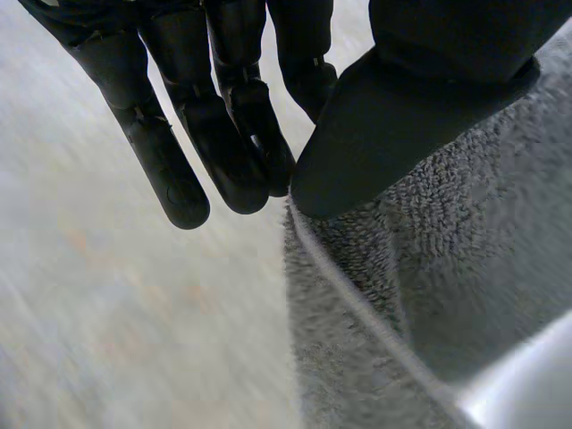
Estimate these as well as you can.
Is it the mottled tabletop located at x=117, y=305 or point x=29, y=80 that's closer to the camera?
The mottled tabletop located at x=117, y=305.
What depth would a depth sensor at the camera report for point x=277, y=315? Say it as you would aloud.
Fifty-six centimetres.
How far from the camera would you say point x=122, y=171 is? Say it as you would aloud.
Sixty-two centimetres.
What's the camera's distance to point x=176, y=263? Say it as you would aloud.
Fifty-eight centimetres.
whether point x=29, y=342 is farther from the viewer than point x=32, y=140
Nope.
